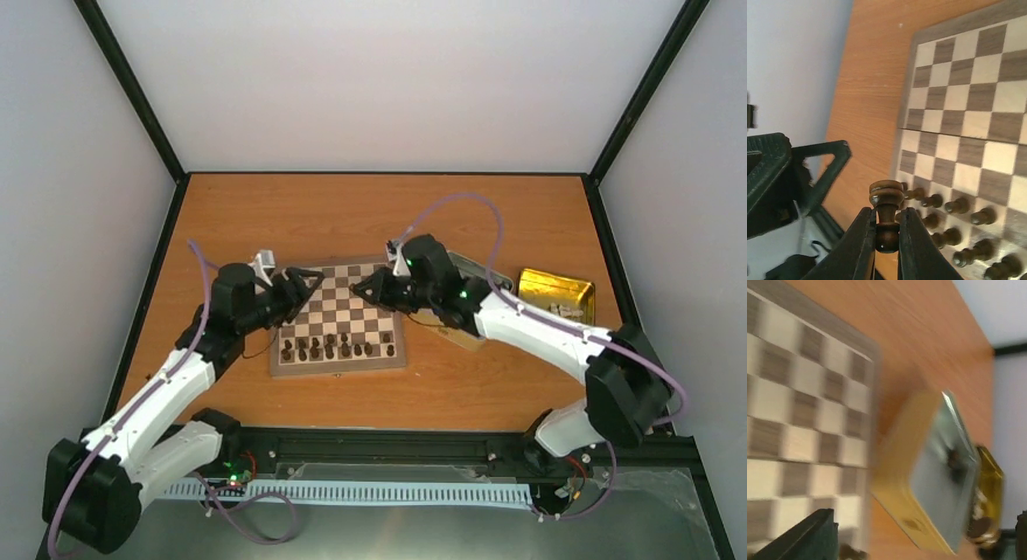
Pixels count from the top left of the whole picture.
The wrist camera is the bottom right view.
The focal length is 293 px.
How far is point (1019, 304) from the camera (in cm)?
71.5
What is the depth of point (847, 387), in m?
0.292
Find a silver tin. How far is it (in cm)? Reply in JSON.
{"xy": [937, 465], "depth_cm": 50.3}
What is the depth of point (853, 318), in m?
0.342
